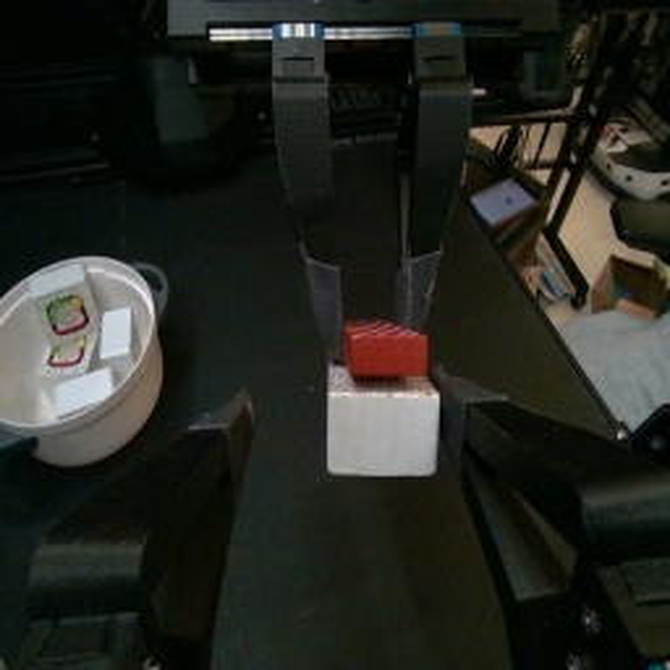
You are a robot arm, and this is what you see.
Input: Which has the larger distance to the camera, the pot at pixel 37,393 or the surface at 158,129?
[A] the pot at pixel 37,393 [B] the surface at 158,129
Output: B
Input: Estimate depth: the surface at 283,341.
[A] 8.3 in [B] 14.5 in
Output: B
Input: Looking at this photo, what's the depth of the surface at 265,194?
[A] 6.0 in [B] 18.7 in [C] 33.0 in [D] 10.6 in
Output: B
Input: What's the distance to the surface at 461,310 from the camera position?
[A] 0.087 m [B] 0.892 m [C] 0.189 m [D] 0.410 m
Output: D
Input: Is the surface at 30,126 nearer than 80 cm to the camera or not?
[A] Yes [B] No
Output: A
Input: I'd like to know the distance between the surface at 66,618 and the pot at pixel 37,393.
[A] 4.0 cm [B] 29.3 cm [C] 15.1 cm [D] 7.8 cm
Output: B
